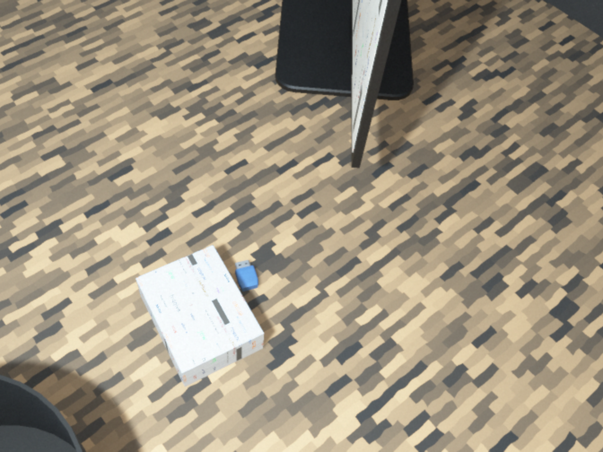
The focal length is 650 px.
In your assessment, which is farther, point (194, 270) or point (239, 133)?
point (239, 133)

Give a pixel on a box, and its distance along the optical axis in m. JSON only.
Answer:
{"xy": [200, 315], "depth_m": 0.573}

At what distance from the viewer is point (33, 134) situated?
2.353ft

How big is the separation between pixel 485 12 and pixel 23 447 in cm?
77.2

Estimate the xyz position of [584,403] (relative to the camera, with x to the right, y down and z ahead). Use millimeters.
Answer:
(256, 160, 596)

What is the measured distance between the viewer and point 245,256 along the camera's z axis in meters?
0.652

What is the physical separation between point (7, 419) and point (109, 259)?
17.7 centimetres

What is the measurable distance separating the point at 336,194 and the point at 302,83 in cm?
16.0

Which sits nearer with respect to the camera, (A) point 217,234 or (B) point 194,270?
(B) point 194,270

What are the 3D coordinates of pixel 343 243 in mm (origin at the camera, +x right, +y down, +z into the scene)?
(43, 18, 670)

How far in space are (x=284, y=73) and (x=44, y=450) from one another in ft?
1.617

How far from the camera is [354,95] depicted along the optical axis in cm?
61.8

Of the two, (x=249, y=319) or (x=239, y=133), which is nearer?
(x=249, y=319)

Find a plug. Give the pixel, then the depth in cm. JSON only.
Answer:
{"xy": [246, 275], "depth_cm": 62.9}

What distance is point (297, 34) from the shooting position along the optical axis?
2.717 ft

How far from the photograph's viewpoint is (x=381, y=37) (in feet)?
1.566

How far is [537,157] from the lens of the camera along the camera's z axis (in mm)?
756

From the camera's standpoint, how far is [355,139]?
0.585 metres

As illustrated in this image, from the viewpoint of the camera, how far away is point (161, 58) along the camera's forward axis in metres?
0.799
